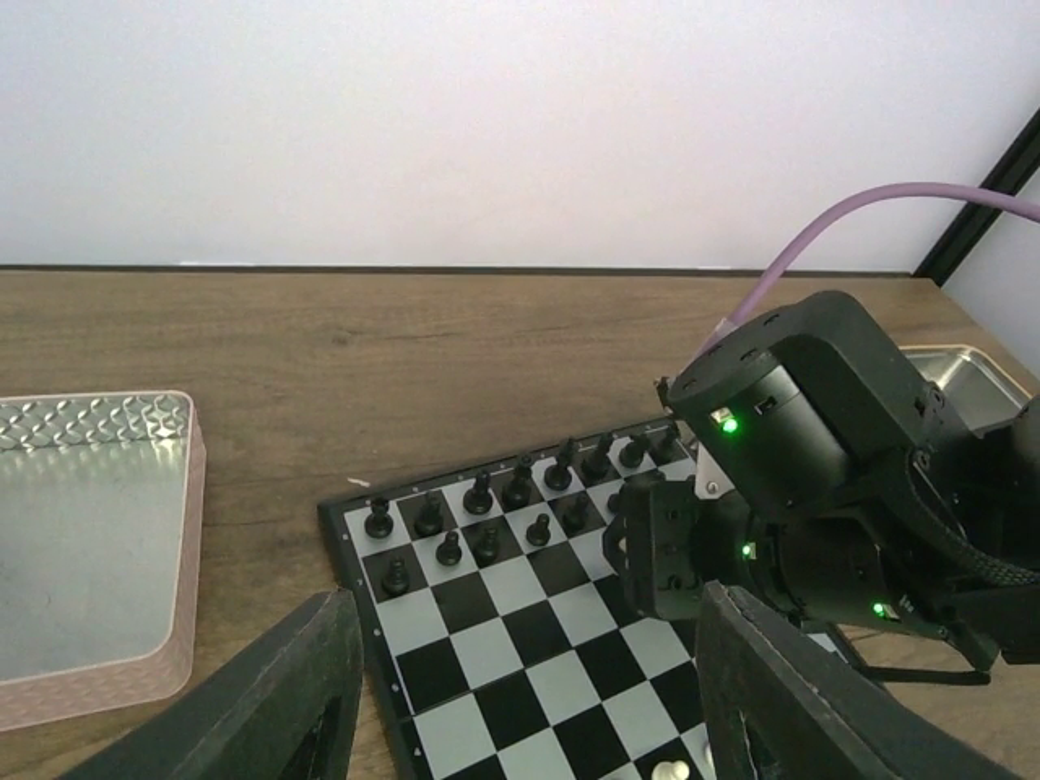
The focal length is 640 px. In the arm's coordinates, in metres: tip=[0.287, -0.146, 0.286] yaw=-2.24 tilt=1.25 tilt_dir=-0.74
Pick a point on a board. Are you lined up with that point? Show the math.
Board: pixel (514, 667)
Spot straight below the gripper: below the image
Offset right in the image ≈ 0.042 m
Offset up in the image ≈ 0.105 m
Image right, in the arm's axes = (cos(yaw), sin(yaw)) = (cos(-2.24), sin(-2.24)) = (-0.620, -0.784)
Image up, in the arm's axes = (-sin(yaw), cos(yaw)) = (0.784, -0.620)
Move = offset right × image right + offset up × image up = 0.042 × (-0.620, -0.784) + 0.105 × (0.784, -0.620) = (0.056, -0.098) m
New position = tip + move = (0.287, -0.146) + (0.056, -0.098) = (0.343, -0.244) m
Distance to move = √(0.056² + (-0.098)²) = 0.113 m
Lined up (within 0.02 m)? 0.113 ≥ 0.02, so no
